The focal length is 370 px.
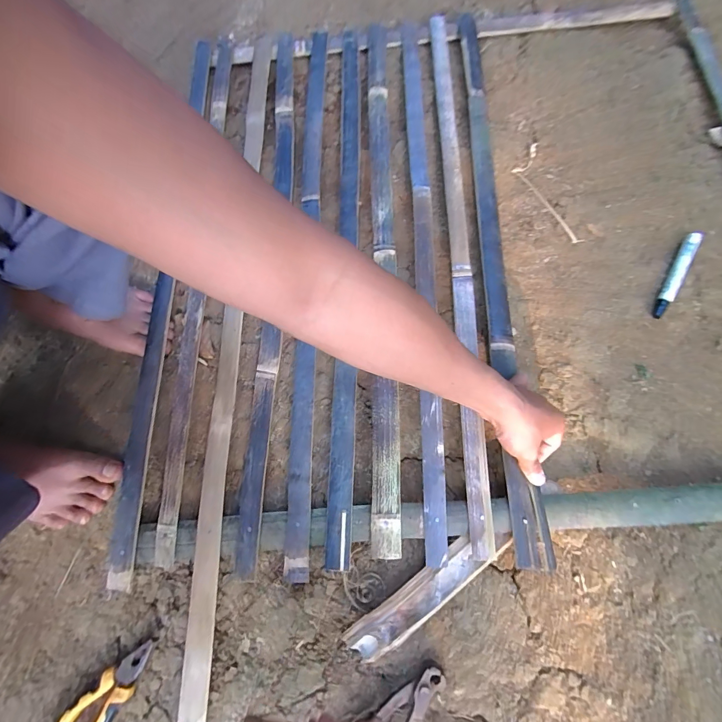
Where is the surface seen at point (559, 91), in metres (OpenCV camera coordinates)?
(0.335, -0.456, 0.620)

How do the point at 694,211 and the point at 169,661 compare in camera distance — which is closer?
the point at 169,661

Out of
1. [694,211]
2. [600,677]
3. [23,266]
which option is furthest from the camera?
[694,211]

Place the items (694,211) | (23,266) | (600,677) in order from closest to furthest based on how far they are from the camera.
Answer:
(23,266), (600,677), (694,211)

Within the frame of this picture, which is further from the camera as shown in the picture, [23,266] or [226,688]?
[226,688]

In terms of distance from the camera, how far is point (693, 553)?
1.457 ft

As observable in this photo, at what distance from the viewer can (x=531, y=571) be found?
448mm

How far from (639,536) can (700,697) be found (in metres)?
0.163

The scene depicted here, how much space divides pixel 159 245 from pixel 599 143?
697mm

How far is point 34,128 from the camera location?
0.137 metres

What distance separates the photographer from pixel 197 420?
20.29 inches

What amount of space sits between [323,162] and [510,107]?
33.3 cm

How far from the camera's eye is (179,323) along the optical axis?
56.8cm

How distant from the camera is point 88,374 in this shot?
1.820ft

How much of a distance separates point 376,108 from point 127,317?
0.522m

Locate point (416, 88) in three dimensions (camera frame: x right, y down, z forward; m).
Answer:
(0.099, -0.484, 0.652)

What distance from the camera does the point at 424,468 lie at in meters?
0.459

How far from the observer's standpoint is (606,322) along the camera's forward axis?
0.520 m

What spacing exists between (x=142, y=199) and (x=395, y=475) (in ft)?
1.273

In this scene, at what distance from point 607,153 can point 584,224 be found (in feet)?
0.458

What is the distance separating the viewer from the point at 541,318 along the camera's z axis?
53.2cm

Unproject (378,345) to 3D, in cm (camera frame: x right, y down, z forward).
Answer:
(1.3, -1.2, 27.7)

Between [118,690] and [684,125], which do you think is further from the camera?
[684,125]
